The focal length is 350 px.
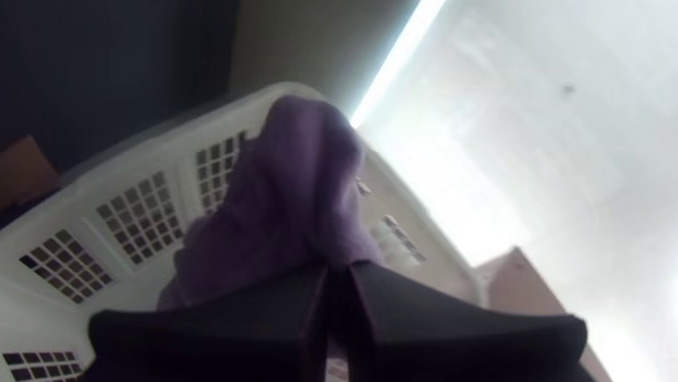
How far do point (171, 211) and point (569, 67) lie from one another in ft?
2.044

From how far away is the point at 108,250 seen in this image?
1.355ft

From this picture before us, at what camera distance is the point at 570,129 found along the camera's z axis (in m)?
0.454

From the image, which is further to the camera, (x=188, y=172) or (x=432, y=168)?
(x=432, y=168)

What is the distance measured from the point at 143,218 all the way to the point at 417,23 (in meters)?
0.558

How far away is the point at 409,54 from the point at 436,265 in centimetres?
40.1

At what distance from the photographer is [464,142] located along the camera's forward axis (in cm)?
62.3

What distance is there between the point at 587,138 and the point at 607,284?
29.0 centimetres

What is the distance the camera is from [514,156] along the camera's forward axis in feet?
1.817

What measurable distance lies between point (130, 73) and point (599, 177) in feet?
3.490

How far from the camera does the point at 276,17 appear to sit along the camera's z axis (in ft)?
2.791

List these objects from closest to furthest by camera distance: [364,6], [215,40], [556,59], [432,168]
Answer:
1. [556,59]
2. [364,6]
3. [432,168]
4. [215,40]

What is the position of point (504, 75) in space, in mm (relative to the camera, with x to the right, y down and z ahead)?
(268, -183, 501)

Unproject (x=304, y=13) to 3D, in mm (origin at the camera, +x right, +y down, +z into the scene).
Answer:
(-82, -426, 769)

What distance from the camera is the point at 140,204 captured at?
407mm

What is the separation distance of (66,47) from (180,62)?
0.360 metres

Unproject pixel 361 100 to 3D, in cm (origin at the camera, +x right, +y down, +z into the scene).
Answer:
(5.2, -20.5, 77.7)

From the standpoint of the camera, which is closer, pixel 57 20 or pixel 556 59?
pixel 556 59

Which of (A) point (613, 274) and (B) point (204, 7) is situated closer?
(A) point (613, 274)

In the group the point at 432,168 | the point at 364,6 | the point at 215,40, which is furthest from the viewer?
the point at 215,40

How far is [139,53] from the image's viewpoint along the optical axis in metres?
0.755

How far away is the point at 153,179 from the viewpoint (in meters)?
0.394

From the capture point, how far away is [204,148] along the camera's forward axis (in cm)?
42.4
